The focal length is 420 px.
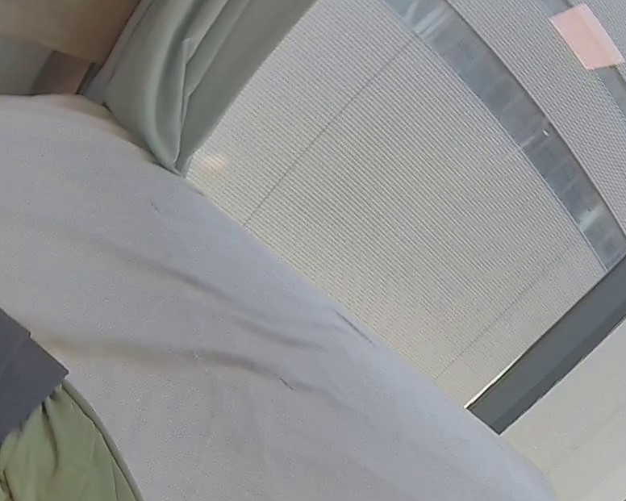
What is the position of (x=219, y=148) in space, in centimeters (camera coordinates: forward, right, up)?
(117.9, -25.4, 28.1)

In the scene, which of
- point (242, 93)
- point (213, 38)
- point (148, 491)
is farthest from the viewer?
point (242, 93)

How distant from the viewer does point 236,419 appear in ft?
1.306

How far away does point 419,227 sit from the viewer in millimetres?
1283

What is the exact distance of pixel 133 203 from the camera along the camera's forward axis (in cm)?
68.2

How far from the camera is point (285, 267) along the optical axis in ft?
3.462

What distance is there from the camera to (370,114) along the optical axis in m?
1.193

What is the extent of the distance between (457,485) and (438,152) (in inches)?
36.60

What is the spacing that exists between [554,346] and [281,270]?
3.329ft

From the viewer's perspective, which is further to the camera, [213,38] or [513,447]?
[513,447]

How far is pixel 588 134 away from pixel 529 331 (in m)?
0.717

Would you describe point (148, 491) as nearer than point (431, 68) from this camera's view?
Yes

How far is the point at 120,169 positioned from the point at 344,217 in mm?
662

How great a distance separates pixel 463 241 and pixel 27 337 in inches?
48.94

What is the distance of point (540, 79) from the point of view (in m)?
1.187

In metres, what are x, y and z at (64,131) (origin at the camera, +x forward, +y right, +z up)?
(0.706, -0.429, 0.227)

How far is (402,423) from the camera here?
71.6cm

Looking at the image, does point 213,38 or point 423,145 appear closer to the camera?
point 213,38

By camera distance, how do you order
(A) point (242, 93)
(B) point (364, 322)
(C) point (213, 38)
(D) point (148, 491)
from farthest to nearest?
(B) point (364, 322), (A) point (242, 93), (C) point (213, 38), (D) point (148, 491)

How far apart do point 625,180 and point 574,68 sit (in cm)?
42.5

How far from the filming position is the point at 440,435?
0.820 m

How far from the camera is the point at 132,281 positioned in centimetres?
47.9

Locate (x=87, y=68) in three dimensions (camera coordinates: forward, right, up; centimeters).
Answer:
(97.7, -53.8, 46.3)
